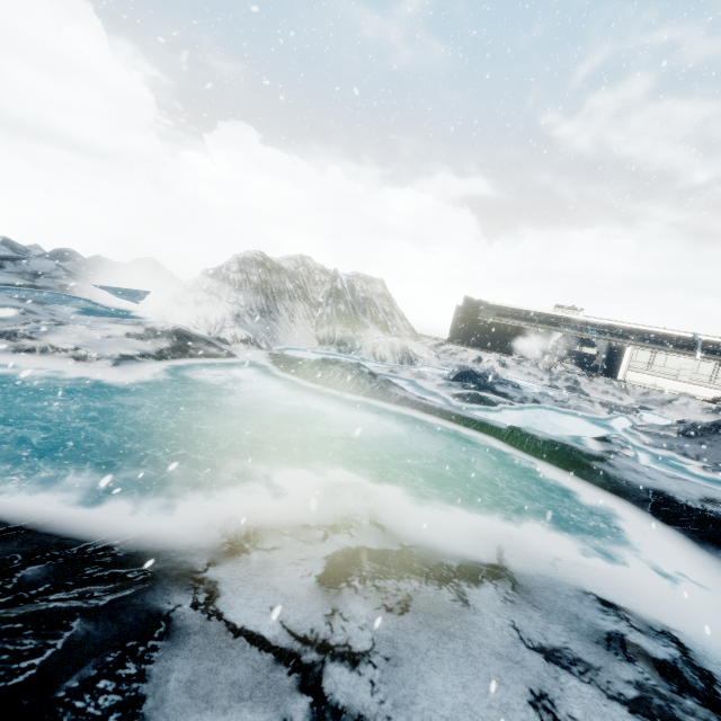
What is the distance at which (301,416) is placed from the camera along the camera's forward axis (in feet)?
33.9

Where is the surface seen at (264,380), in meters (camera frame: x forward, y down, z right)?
(13.21, 0.72, -3.53)

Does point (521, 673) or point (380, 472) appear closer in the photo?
point (521, 673)

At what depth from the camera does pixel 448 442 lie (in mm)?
10453

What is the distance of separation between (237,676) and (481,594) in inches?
106

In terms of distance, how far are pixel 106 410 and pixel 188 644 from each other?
23.0 feet

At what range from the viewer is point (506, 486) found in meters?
8.30

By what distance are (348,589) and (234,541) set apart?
162 cm

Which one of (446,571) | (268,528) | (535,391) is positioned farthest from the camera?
(535,391)

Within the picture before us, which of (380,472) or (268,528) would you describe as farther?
(380,472)

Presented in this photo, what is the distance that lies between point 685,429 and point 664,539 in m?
11.0

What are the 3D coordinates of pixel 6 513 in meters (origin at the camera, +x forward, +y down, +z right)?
(4.35, 1.84, -4.27)

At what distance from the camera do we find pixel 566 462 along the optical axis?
9.52 metres

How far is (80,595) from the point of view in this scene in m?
2.99

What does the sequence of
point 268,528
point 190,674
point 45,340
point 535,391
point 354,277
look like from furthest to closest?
point 354,277 > point 535,391 > point 45,340 > point 268,528 > point 190,674

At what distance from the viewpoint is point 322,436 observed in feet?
30.2

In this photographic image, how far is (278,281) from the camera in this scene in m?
24.0

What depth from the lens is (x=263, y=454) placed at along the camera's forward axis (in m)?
7.49

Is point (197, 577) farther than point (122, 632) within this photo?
Yes

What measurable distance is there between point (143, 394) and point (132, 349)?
139 inches

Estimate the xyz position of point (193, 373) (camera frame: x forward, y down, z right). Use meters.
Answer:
(12.26, 0.44, -5.69)

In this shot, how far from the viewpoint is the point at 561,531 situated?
6715 mm

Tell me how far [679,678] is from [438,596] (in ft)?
7.81
